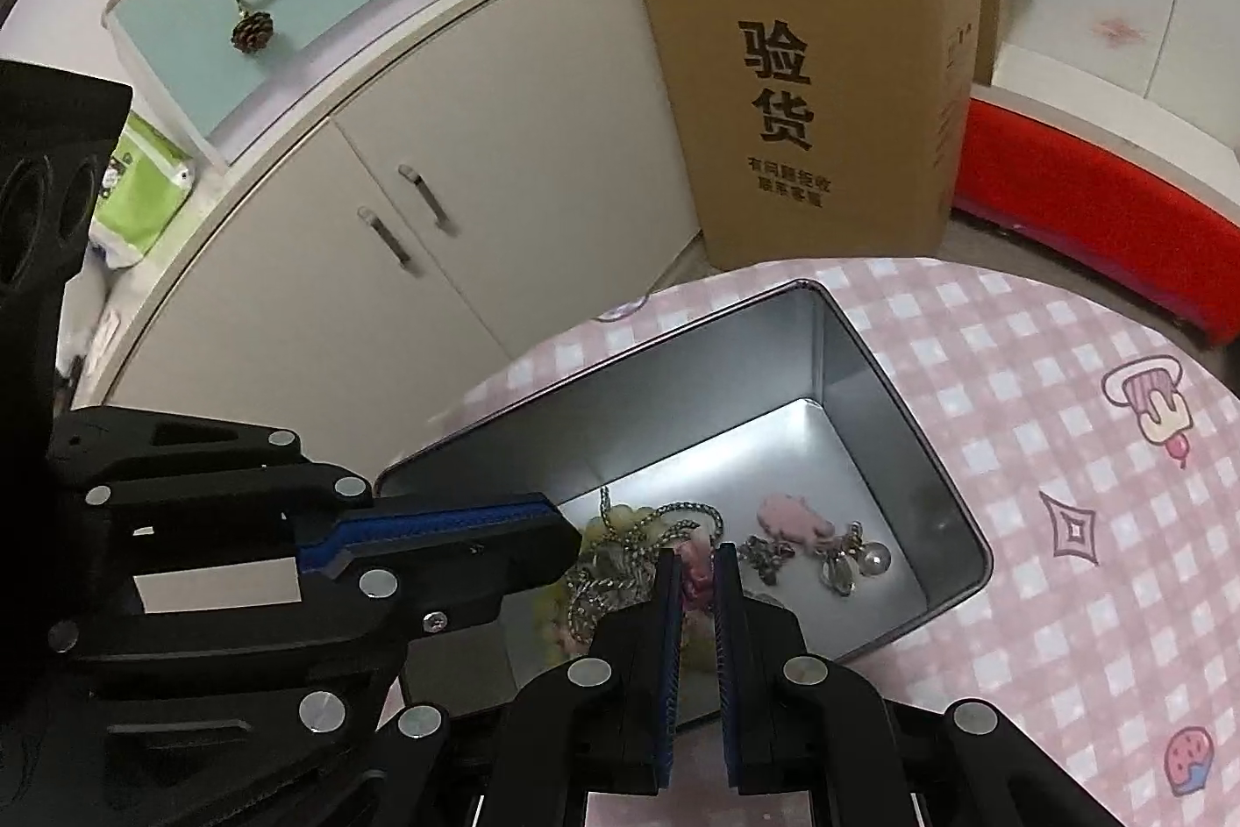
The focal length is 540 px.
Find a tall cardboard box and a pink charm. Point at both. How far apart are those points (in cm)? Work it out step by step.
Tall cardboard box: pixel (811, 2), depth ≈ 51.1 cm
Pink charm: pixel (787, 516), depth ≈ 18.4 cm
Difference across the image ≈ 59.3 cm
Depth difference = 51.1 - 18.4 = 32.7 cm
Total distance = sqrt(difference across the image^2 + depth difference^2) = sqrt(59.3^2 + 32.7^2) = 67.7 cm
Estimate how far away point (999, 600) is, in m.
0.16
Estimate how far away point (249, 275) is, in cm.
40.9
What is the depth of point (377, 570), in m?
0.08
